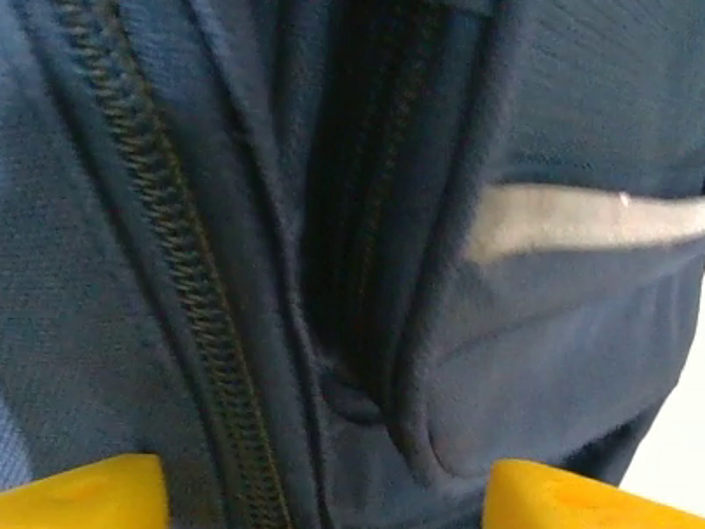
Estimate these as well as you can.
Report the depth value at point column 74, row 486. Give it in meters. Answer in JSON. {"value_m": 0.076}
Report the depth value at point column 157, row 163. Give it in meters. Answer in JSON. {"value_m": 0.066}
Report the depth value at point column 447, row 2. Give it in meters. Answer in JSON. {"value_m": 0.085}
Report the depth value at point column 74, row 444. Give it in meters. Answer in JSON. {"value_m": 0.087}
